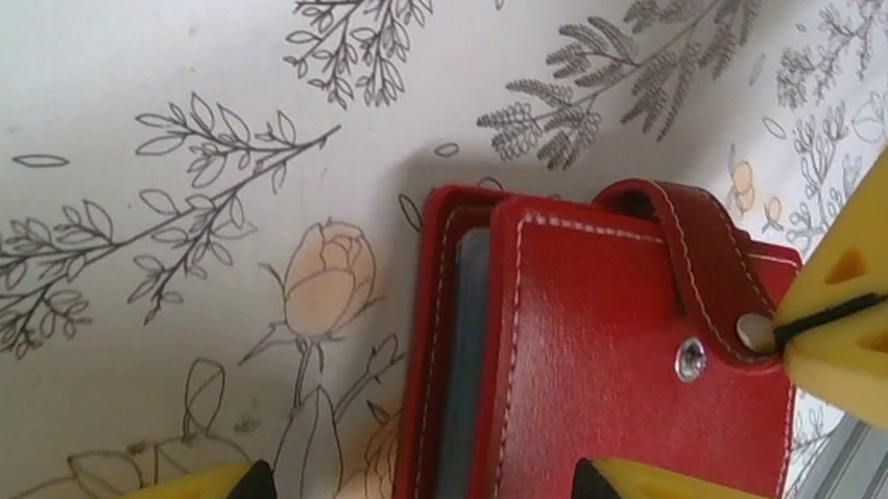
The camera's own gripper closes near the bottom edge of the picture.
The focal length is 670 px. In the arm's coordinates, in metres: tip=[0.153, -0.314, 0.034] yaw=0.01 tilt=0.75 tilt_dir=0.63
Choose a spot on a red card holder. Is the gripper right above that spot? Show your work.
Red card holder: pixel (599, 398)
Where the gripper would land: (349, 449)
Gap right in the image ~ 0.036 m
Gap up in the image ~ 0.007 m
Image right, in the arm's axes = (cos(yaw), sin(yaw)) = (cos(0.01), sin(0.01)) = (1.000, 0.010)
Image up, in the arm's axes = (-sin(yaw), cos(yaw)) = (-0.010, 1.000)
Move = gap right * image right + gap up * image up = 0.036 * (1.000, 0.010) + 0.007 * (-0.010, 1.000) = (0.036, 0.007) m
New position = tip + move = (0.153, -0.314) + (0.036, 0.007) = (0.189, -0.307) m
Length of the move = sqrt(0.036**2 + 0.007**2) = 0.037 m
Lined up (within 0.02 m)? 0.037 >= 0.02, so no
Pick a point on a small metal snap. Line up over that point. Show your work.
Small metal snap: pixel (690, 362)
Where the gripper would land: (349, 449)
Gap right in the image ~ 0.062 m
Gap up in the image ~ 0.008 m
Image right, in the arm's axes = (cos(yaw), sin(yaw)) = (cos(0.01), sin(0.01)) = (1.000, 0.010)
Image up, in the arm's axes = (-sin(yaw), cos(yaw)) = (-0.010, 1.000)
Move = gap right * image right + gap up * image up = 0.062 * (1.000, 0.010) + 0.008 * (-0.010, 1.000) = (0.062, 0.009) m
New position = tip + move = (0.153, -0.314) + (0.062, 0.009) = (0.215, -0.305) m
Length of the move = sqrt(0.062**2 + 0.009**2) = 0.063 m
Lined up before moving (within 0.02 m)? 0.063 >= 0.02, so no
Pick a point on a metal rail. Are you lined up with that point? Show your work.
Metal rail: pixel (873, 492)
Where the gripper would land: (349, 449)
Gap right in the image ~ 0.227 m
Gap up in the image ~ -0.069 m
Image right, in the arm's axes = (cos(yaw), sin(yaw)) = (cos(0.01), sin(0.01)) = (1.000, 0.010)
Image up, in the arm's axes = (-sin(yaw), cos(yaw)) = (-0.010, 1.000)
Move = gap right * image right + gap up * image up = 0.227 * (1.000, 0.010) + (-0.069) * (-0.010, 1.000) = (0.228, -0.067) m
New position = tip + move = (0.153, -0.314) + (0.228, -0.067) = (0.381, -0.381) m
Length of the move = sqrt(0.228**2 + (-0.067)**2) = 0.238 m
Lined up (within 0.02 m)? 0.238 >= 0.02, so no
